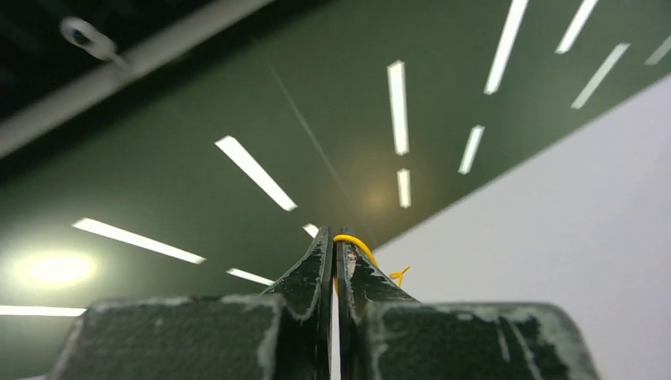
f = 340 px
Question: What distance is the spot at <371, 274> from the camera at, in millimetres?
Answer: The spot at <371, 274> sits about 93 millimetres away.

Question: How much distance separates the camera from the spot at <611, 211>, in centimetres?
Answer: Roughly 64.1 centimetres.

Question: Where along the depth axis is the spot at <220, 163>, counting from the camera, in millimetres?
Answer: It's about 1984 millimetres away.

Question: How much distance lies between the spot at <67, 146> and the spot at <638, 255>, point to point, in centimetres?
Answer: 227.3 centimetres

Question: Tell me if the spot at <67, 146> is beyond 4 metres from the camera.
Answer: No

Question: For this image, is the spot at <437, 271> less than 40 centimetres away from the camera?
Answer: No

